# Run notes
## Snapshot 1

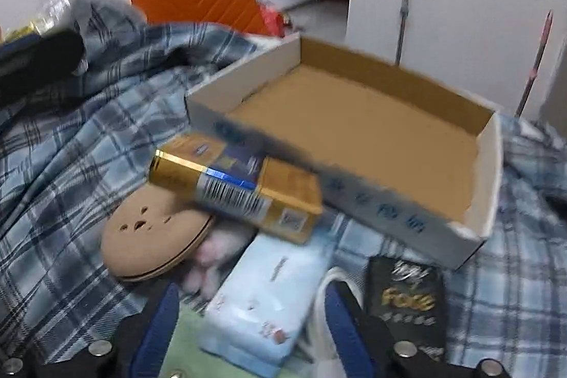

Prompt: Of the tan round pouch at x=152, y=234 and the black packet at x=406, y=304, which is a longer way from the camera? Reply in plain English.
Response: The tan round pouch sits farther back.

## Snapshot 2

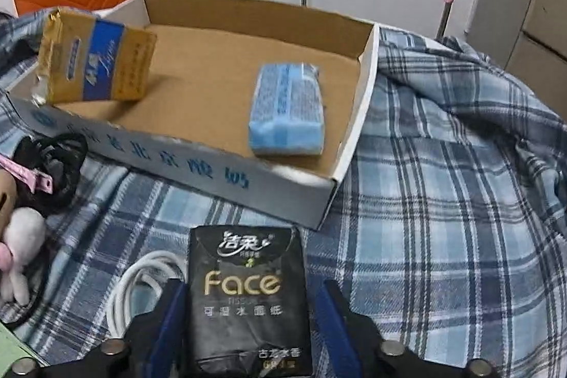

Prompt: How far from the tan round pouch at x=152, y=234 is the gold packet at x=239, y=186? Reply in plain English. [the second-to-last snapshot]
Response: I get 5.6 cm.

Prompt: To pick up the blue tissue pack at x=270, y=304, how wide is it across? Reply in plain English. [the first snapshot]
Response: About 4.1 cm.

